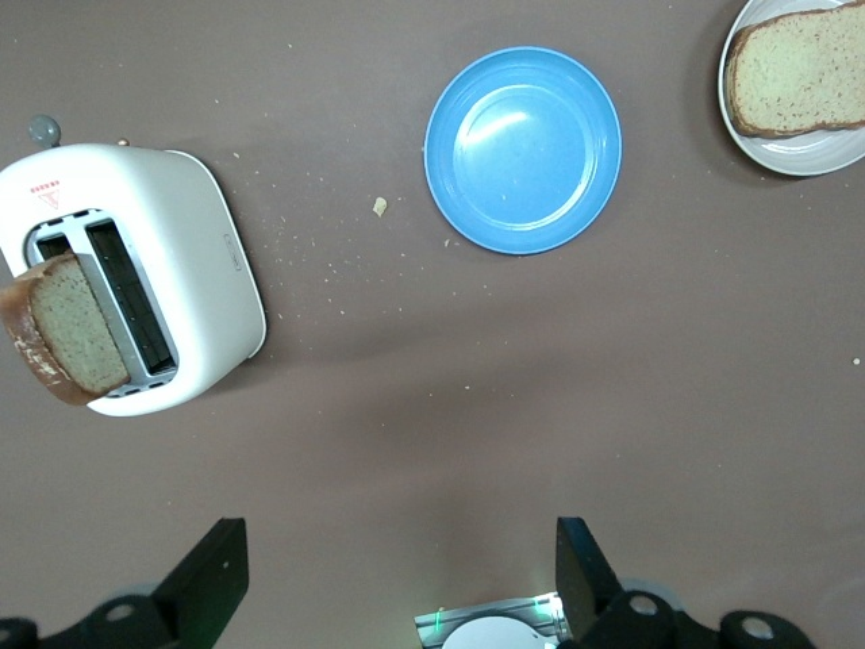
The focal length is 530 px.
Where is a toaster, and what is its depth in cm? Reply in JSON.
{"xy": [142, 215], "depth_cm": 40.6}
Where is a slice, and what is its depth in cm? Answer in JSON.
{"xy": [52, 317], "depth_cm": 37.0}
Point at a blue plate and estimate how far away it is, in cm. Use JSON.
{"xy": [523, 134], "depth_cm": 53.6}
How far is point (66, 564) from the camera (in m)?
0.675
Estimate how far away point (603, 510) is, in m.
0.656
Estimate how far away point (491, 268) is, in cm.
57.9
